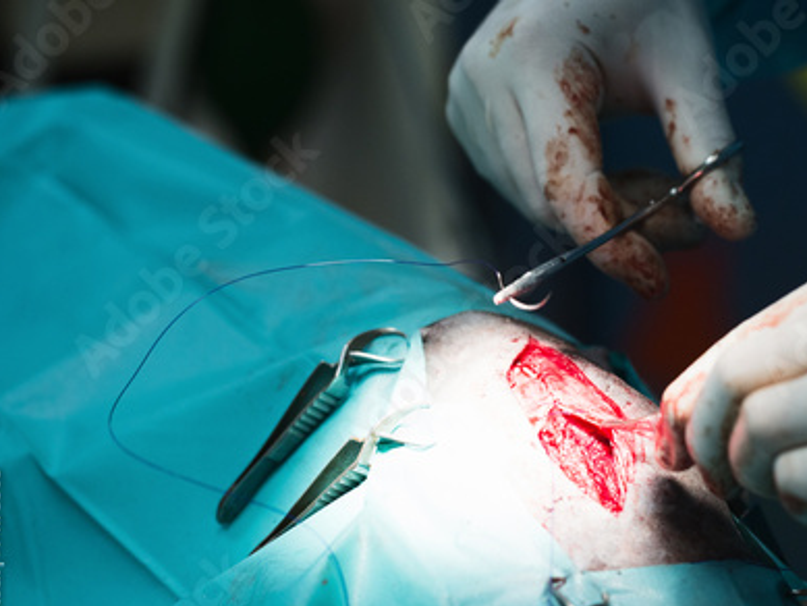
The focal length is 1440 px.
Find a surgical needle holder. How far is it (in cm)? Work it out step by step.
Pixel: (615, 231)
Edge pixels: (496, 304), (741, 146)
Span in pixels = √((741 − 496)² + (304 − 146)²) = 292 px
Actual span ≈ 10.5 cm
Depth = focal length × actual span / span in pixels = 1440 × 10.5 / 292 = 51.8 cm
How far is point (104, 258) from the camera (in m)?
0.623
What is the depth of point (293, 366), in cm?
53.4
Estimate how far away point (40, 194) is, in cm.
67.1
